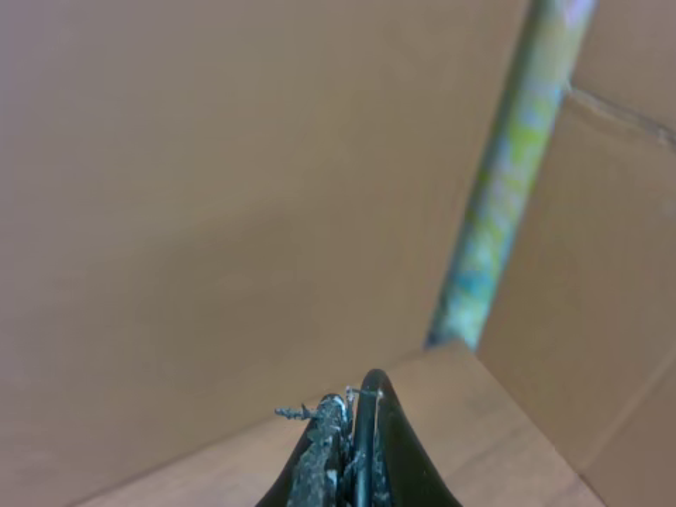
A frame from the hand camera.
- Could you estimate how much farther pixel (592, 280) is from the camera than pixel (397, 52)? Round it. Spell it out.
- twelve centimetres
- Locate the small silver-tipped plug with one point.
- not found
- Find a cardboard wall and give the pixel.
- (178, 211)
